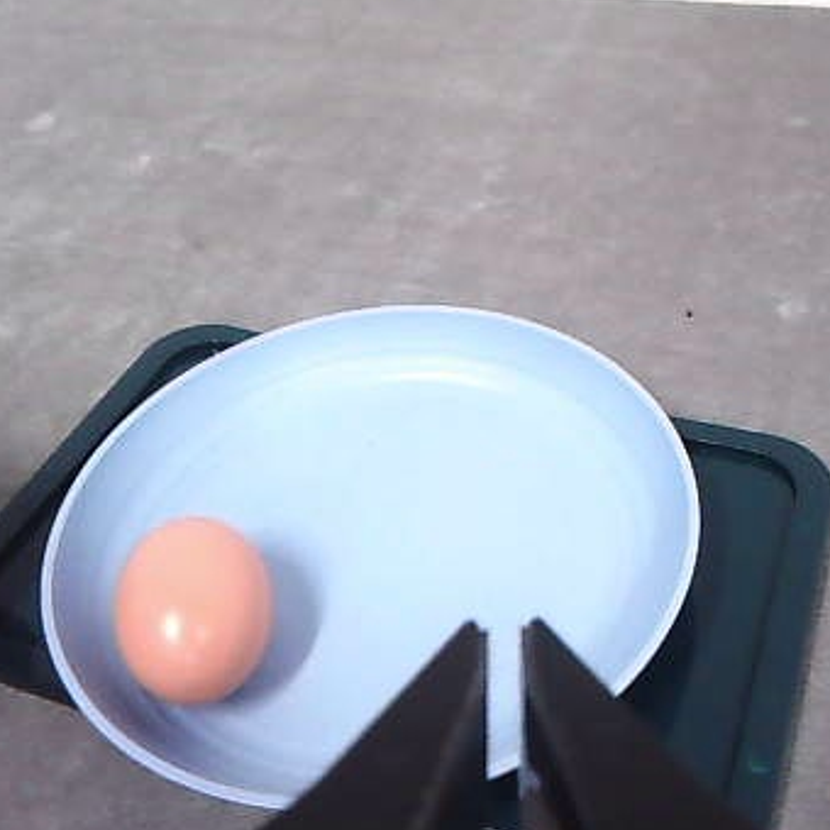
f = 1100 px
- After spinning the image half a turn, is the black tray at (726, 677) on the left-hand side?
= yes
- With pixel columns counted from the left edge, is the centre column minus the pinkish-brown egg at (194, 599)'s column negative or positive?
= positive
